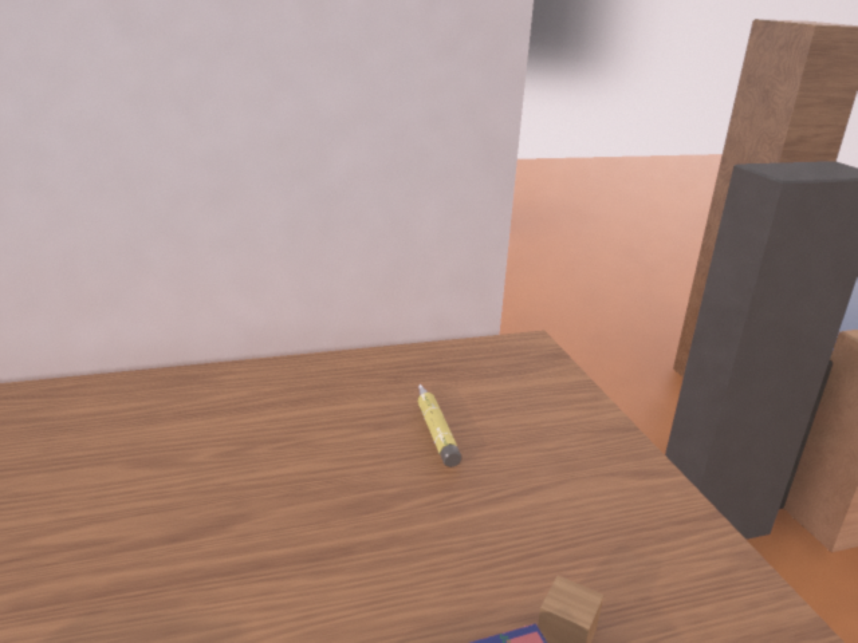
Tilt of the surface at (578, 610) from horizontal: 0°
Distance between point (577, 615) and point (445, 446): 15 centimetres
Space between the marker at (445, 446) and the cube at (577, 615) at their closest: 12 centimetres
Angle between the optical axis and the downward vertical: 64°
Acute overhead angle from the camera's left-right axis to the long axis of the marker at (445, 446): 76°
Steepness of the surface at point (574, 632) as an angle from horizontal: 90°
